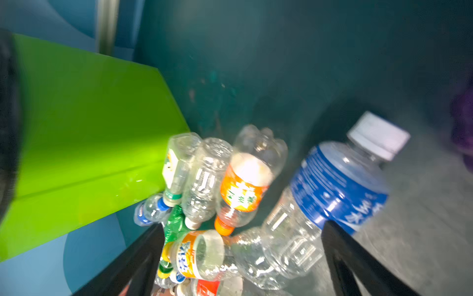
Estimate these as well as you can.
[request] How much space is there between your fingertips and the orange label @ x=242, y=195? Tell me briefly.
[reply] Approximately 3.9 inches.
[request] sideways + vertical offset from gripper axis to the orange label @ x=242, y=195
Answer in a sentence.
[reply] The gripper should go 0.3 inches to the right and 2.2 inches down.
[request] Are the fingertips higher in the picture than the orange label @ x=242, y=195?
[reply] No.
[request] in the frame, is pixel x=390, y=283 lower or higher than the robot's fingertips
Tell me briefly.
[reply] In the frame, pixel x=390, y=283 appears lower than the robot's fingertips.
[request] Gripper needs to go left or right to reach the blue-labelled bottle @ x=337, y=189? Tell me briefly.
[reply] That's right.
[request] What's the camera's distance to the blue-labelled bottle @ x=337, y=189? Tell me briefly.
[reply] Estimated at 4.8 inches.
